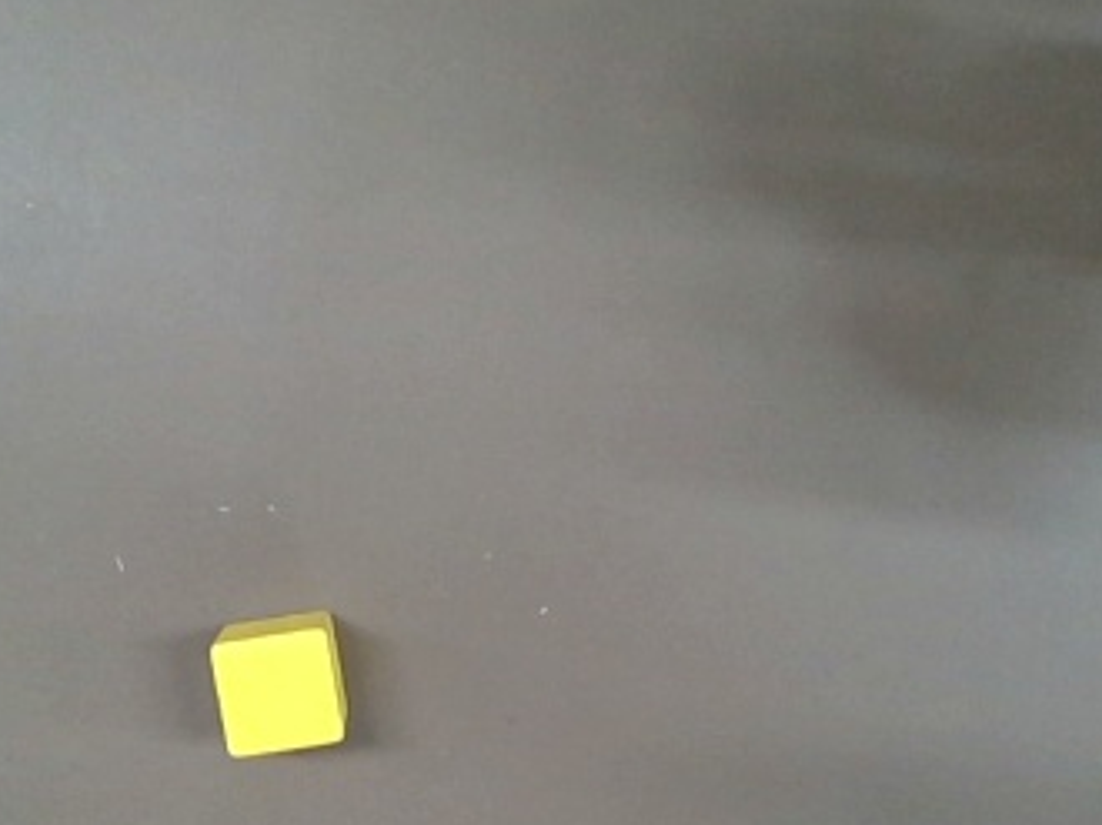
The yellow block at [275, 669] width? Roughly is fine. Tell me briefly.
Around 5 cm across.
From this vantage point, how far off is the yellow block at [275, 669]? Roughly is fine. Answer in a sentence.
It's about 54 cm away.
